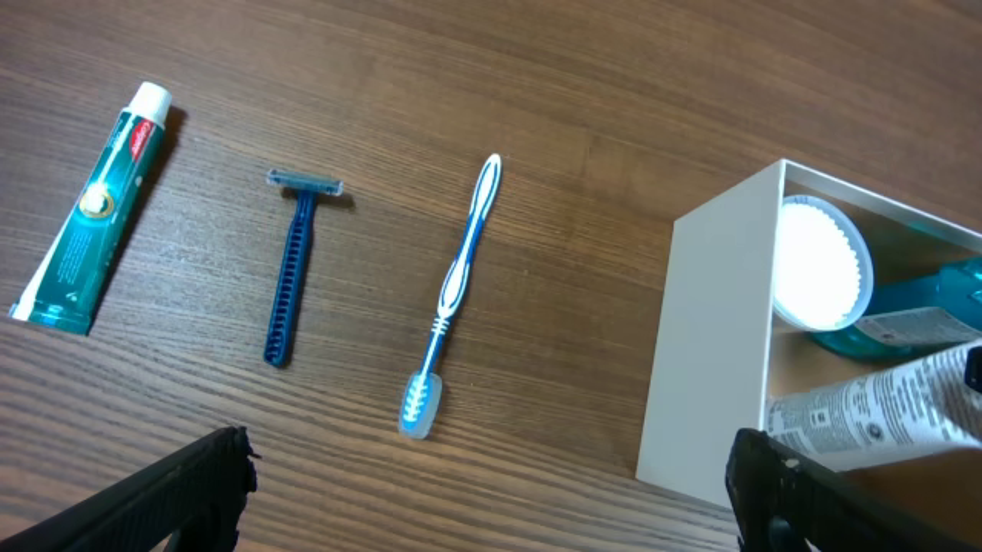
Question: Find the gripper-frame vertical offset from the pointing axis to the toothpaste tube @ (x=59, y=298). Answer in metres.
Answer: The up/down move of the end effector in its own frame that lines it up with the toothpaste tube @ (x=59, y=298) is 0.051 metres down.

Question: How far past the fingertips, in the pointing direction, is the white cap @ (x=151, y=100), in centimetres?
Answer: The white cap @ (x=151, y=100) is 22.5 centimetres ahead.

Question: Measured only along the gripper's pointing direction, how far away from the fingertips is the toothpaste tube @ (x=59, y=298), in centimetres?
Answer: Still 15.5 centimetres.

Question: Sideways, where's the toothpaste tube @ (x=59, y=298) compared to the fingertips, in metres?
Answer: Just about 0.226 metres to the left.

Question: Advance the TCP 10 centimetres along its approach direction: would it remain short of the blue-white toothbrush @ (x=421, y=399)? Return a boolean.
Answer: true

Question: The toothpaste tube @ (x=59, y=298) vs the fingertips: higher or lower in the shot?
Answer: The toothpaste tube @ (x=59, y=298) is higher in the shot.

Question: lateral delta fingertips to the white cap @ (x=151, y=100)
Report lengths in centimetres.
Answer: 19.4 centimetres to the left, approximately.

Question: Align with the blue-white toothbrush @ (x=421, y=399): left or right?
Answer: Left!

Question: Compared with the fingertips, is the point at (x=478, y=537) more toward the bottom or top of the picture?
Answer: The point at (x=478, y=537) is nearer the bottom of the picture than the fingertips.

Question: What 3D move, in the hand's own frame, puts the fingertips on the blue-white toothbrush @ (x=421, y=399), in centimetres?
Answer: Move the gripper 3.8 centimetres to the left, 10.9 centimetres down and 14.6 centimetres forward.

